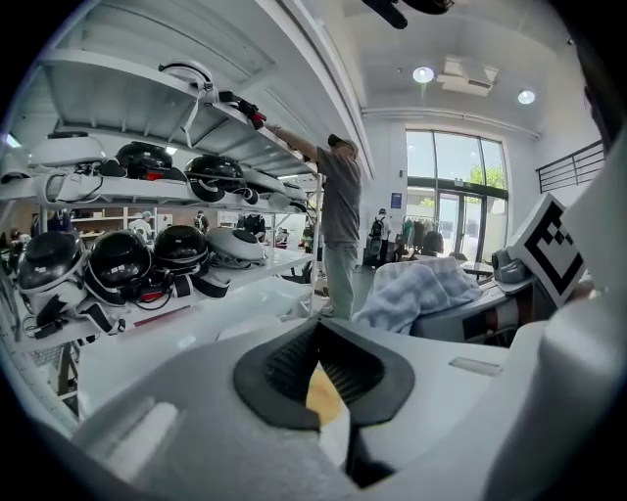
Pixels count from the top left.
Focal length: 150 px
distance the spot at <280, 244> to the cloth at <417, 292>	15.6 ft
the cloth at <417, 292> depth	0.4 ft
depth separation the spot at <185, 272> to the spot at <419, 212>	10.2 ft
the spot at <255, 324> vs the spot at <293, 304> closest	The spot at <255, 324>
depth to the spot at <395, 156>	11.5 ft
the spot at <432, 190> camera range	11.3 ft
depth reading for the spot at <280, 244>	15.5 ft
